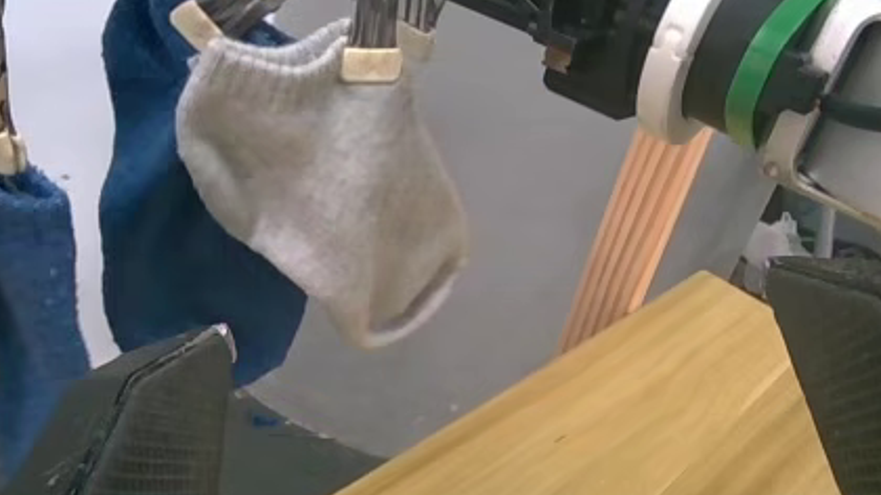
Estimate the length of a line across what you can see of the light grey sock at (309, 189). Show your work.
Real size ≈ 8.5 cm
Opposite edges: (212, 211), (439, 161)
Size in pixels = √((439 - 212)² + (211 - 161)²) = 232 px
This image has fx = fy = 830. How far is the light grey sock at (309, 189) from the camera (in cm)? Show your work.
Distance from the camera = focal length × real size / size in pixels = 830 × 8.5 / 232 = 30.4 cm
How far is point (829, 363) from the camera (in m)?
0.092
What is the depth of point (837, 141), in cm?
21.1
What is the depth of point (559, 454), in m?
0.424
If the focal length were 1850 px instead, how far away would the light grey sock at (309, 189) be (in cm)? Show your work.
Distance from the camera = focal length × real size / size in pixels = 1850 × 8.5 / 232 = 67.8 cm
